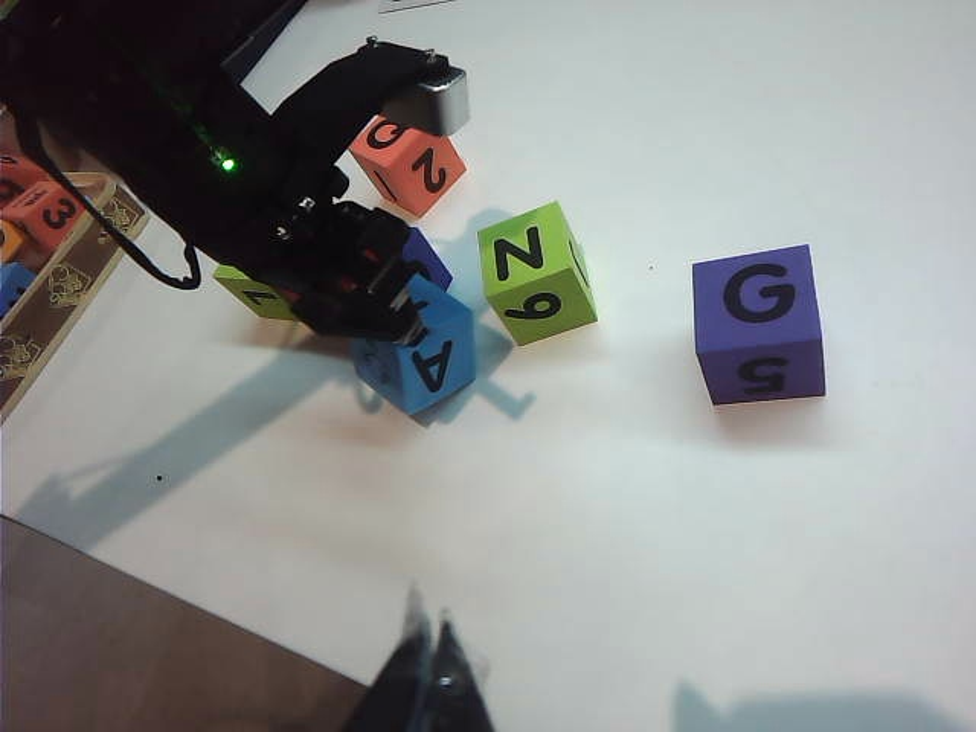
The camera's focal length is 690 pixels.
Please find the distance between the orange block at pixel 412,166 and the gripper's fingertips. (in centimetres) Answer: 42.5cm
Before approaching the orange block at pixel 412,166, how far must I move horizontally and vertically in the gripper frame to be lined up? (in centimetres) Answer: 5.8cm to the left; 5.3cm down
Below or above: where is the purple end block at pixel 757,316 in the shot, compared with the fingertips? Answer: above
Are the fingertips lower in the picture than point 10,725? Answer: no
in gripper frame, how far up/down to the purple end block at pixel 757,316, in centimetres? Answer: 5.8cm down
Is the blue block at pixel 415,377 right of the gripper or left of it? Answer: left
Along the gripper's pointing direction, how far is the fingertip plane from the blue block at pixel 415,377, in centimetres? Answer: 24.7cm
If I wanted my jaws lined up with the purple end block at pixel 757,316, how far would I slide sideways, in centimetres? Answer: 11.7cm to the right
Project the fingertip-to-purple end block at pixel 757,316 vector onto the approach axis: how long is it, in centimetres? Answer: 20.7cm
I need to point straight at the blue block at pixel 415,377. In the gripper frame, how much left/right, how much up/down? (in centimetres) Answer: 3.9cm to the left; 11.7cm down
